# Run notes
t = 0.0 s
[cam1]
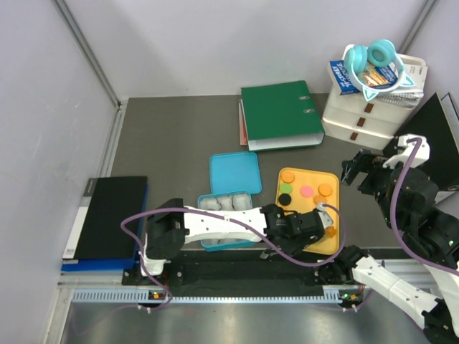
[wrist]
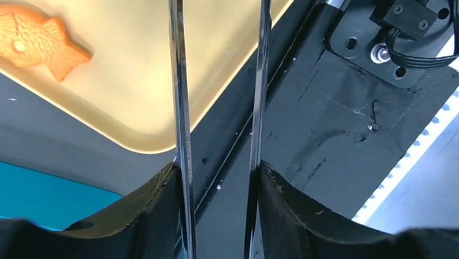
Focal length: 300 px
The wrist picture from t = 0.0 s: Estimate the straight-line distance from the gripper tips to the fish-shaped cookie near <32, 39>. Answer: ~13.6 cm
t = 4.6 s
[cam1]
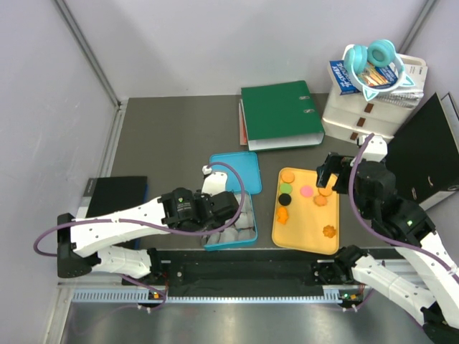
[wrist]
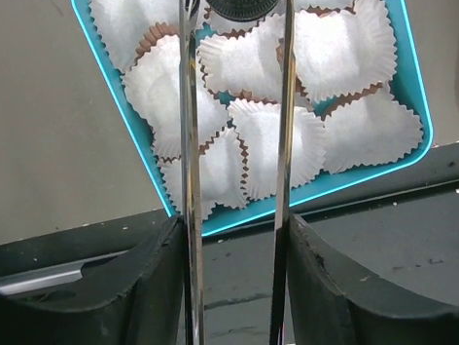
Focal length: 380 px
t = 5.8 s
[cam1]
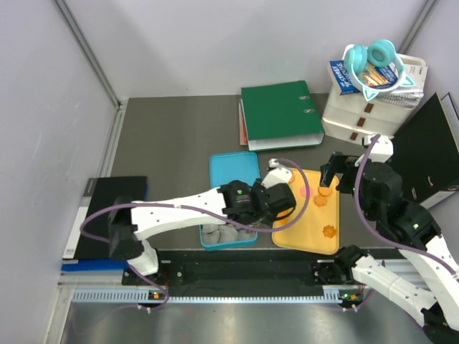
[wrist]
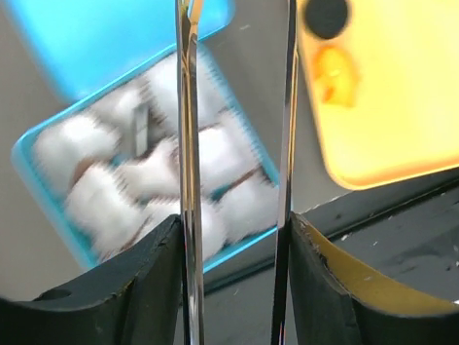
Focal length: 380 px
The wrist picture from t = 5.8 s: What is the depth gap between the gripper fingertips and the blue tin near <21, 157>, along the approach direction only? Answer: ~13.6 cm
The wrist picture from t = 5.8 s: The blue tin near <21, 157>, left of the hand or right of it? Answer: left
